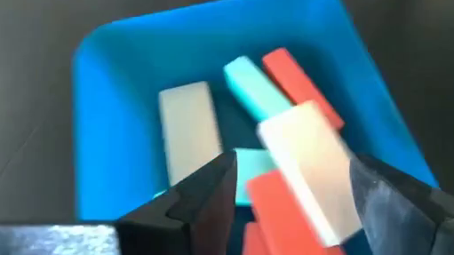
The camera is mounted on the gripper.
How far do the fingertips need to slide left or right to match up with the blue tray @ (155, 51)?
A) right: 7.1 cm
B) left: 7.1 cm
B) left: 7.1 cm

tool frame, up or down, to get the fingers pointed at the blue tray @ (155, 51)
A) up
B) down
A) up

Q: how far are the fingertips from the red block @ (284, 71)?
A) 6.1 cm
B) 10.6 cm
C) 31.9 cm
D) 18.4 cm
A) 6.1 cm

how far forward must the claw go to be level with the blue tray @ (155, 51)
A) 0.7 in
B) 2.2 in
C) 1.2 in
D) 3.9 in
B) 2.2 in

